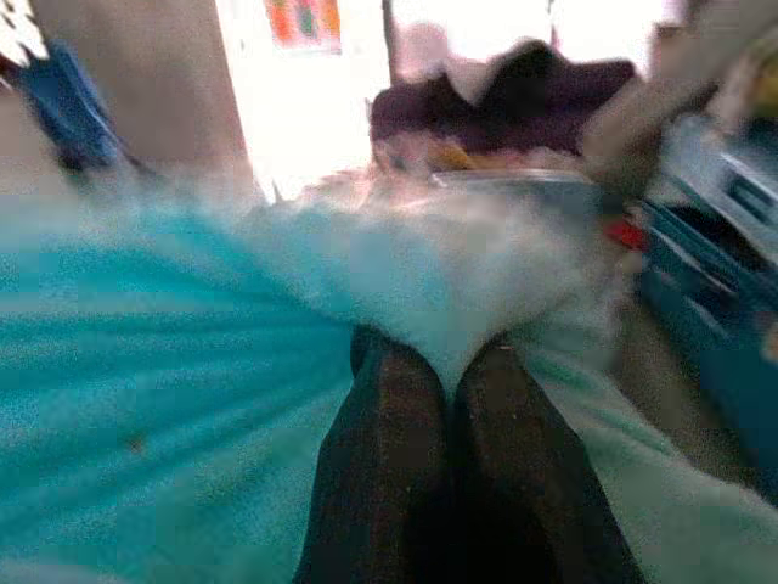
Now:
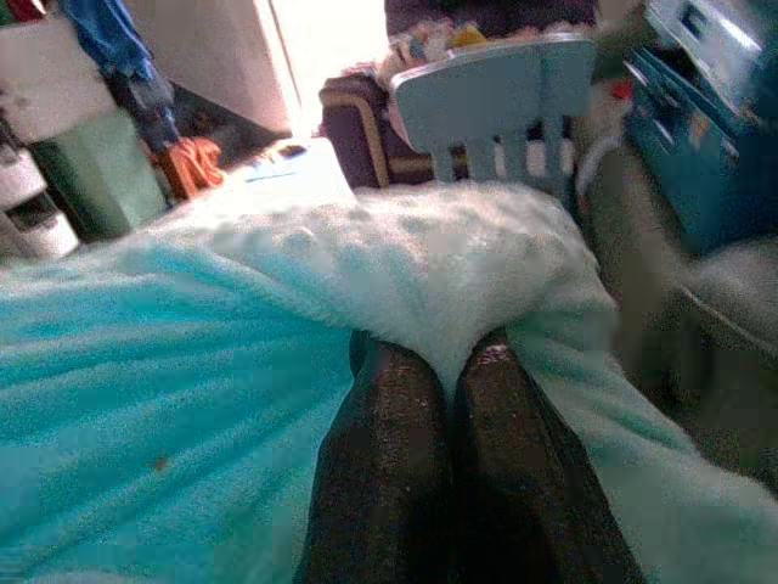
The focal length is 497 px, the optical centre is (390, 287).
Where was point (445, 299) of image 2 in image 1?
moved
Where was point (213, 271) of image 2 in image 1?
moved
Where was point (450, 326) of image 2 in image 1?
moved
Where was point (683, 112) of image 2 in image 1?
[745, 306]
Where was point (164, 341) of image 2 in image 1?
moved
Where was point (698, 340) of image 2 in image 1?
out of view
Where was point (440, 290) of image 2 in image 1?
moved
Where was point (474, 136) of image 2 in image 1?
hidden
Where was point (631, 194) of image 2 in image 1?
[658, 376]
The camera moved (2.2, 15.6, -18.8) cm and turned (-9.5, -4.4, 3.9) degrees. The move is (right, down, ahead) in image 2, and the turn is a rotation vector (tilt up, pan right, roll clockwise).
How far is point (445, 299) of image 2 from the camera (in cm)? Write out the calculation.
Match in image 1: it moved, so can't triangulate
Depth ≈ 8.4 cm
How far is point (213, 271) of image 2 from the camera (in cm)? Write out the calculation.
Match in image 1: it moved, so can't triangulate
Depth ≈ 11.0 cm
